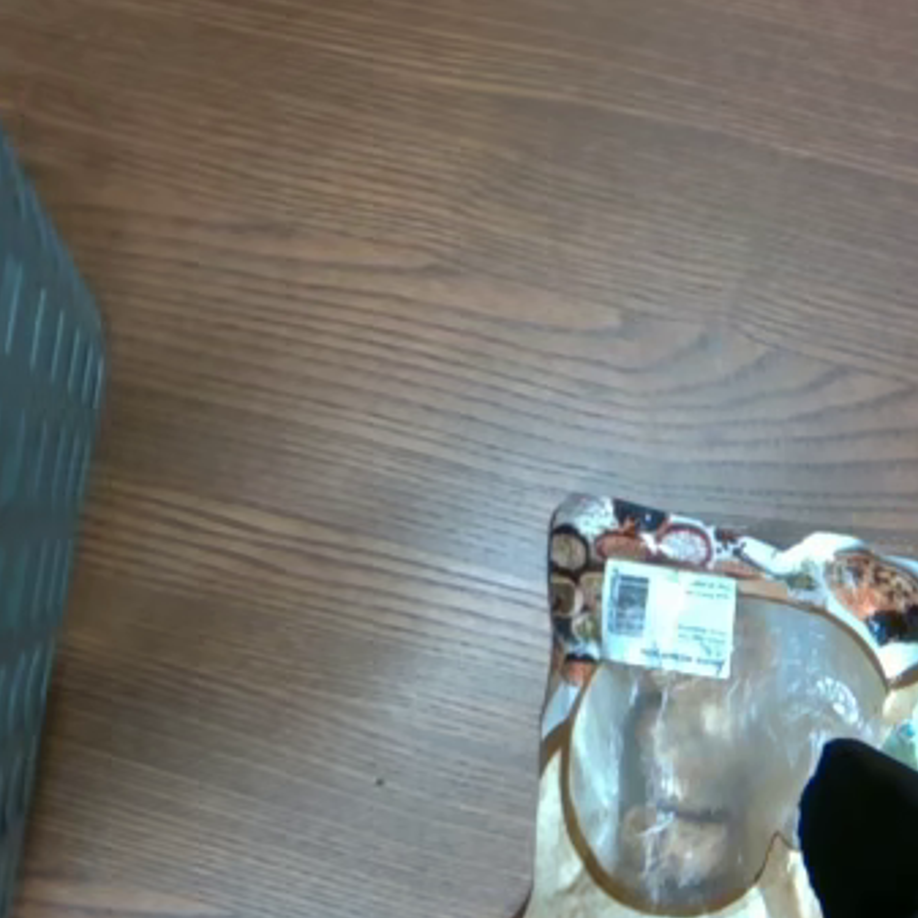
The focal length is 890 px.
the white barcode label @ (666,603) camera distance (inches)	13.4
grip width for the white barcode label @ (666,603) (inches)	1.9
